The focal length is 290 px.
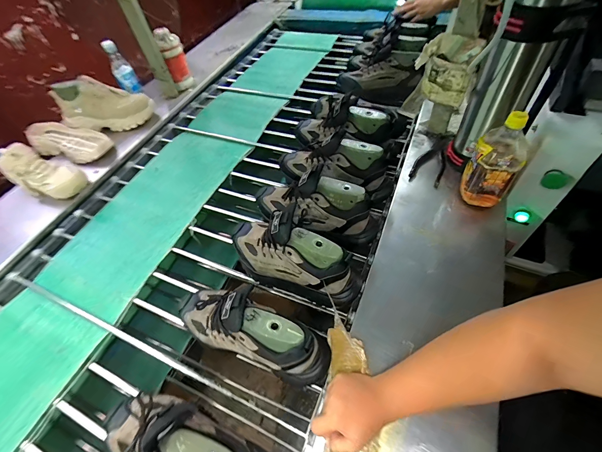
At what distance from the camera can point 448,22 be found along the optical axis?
4.619 feet

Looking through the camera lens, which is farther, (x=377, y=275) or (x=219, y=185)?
(x=219, y=185)

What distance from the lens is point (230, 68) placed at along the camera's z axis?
55.00 inches

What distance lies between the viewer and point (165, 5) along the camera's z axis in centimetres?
127.1

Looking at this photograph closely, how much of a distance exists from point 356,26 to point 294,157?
115.0 cm

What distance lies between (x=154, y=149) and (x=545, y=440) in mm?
1209

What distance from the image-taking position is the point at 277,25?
1691 mm

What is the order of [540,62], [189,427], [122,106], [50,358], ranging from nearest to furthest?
[189,427], [540,62], [50,358], [122,106]

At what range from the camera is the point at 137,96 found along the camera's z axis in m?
1.027

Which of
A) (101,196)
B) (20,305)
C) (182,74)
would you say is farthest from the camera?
(182,74)

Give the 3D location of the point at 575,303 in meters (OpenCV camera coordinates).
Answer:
(0.267, 0.075, 0.284)

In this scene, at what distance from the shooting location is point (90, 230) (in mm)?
818

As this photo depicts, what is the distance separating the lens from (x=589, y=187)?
0.599 m

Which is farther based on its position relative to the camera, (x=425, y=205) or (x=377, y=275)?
(x=425, y=205)

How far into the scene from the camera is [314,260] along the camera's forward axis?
53.5 centimetres

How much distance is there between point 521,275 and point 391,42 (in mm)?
857

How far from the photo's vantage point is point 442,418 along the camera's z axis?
0.430 meters

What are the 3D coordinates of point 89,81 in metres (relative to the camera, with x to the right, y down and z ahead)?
(-0.714, -0.489, 0.989)

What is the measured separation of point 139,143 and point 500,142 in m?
1.088

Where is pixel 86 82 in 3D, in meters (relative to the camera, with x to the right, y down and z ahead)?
(-0.725, -0.484, 0.988)

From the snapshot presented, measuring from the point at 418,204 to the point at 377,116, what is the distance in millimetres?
244

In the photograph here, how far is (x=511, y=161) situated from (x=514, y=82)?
15.1cm
